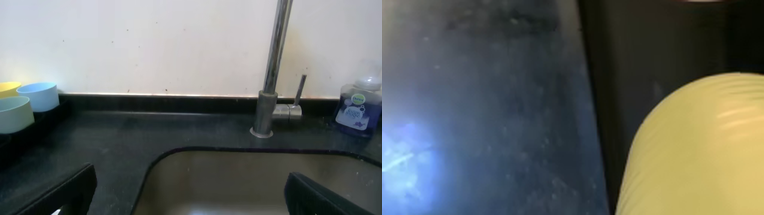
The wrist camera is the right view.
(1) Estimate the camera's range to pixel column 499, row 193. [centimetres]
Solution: Pixel column 499, row 193 sits about 24.7 centimetres away.
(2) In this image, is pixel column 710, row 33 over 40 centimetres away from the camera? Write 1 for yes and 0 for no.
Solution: 0
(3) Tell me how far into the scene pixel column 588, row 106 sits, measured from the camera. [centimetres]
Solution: About 24.7 centimetres.
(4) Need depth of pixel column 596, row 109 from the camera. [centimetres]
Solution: Estimated at 24.6 centimetres.
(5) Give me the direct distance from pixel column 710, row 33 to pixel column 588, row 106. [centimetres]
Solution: roughly 7.2 centimetres
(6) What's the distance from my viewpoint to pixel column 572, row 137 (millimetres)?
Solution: Somewhere near 249 millimetres.
